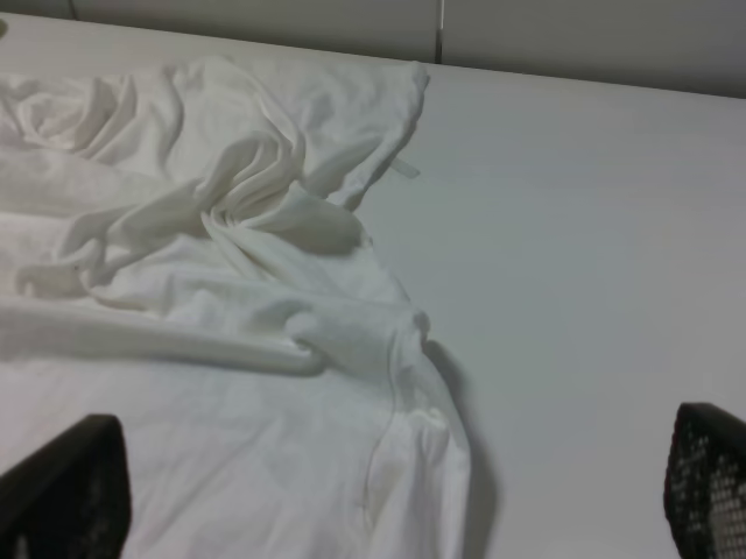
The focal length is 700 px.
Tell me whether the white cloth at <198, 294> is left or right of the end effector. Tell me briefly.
Left, judging by the image.
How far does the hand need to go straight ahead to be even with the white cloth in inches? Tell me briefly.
Roughly 11.5 inches.
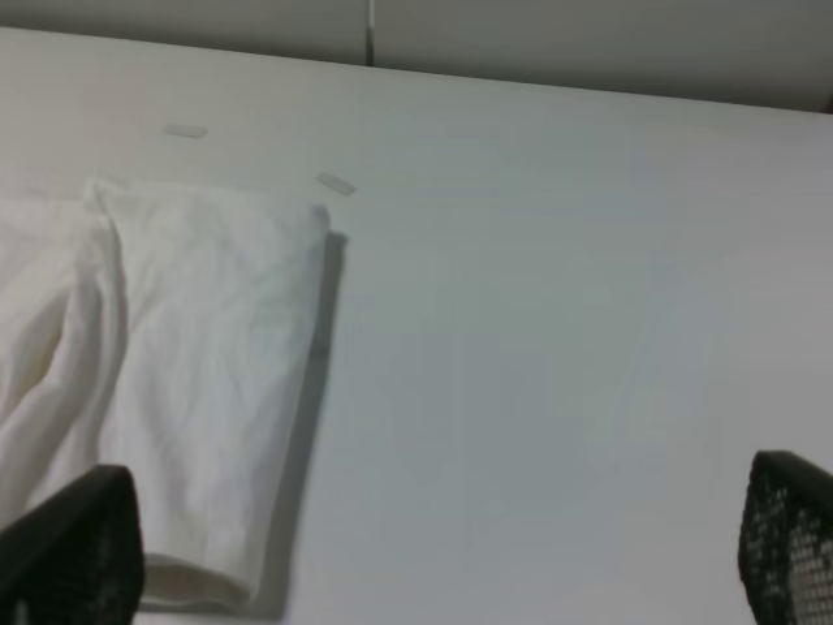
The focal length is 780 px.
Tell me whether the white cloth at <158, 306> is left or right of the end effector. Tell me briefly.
Left, judging by the image.
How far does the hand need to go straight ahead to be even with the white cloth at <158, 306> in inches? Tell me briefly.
Roughly 11.4 inches.
